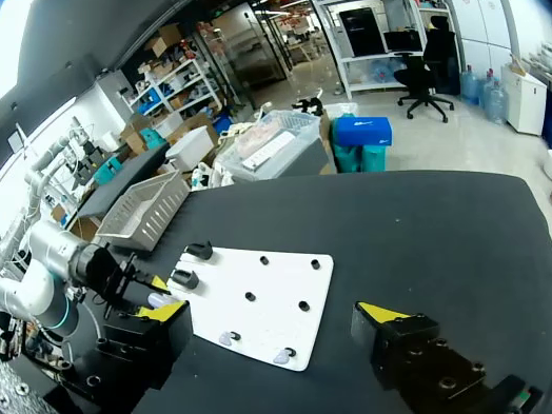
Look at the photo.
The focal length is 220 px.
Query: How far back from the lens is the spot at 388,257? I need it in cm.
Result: 26.4 cm
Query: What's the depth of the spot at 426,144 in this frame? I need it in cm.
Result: 148.3 cm
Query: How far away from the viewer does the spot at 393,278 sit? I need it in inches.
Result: 9.5 in
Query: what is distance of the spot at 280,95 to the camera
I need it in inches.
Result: 150.7 in
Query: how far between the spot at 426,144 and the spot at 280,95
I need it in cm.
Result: 304.8 cm
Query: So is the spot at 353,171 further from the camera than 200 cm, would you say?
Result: no
